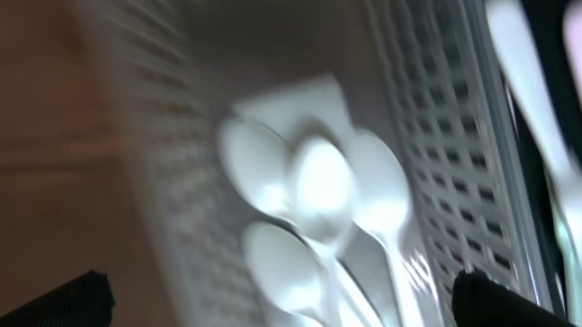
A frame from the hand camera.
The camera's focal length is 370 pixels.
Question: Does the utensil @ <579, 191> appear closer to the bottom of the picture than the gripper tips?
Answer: no

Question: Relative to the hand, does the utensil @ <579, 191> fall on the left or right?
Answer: right

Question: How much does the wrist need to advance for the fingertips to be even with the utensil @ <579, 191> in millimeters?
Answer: 111

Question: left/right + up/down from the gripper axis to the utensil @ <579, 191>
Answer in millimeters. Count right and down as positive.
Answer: [176, 35]

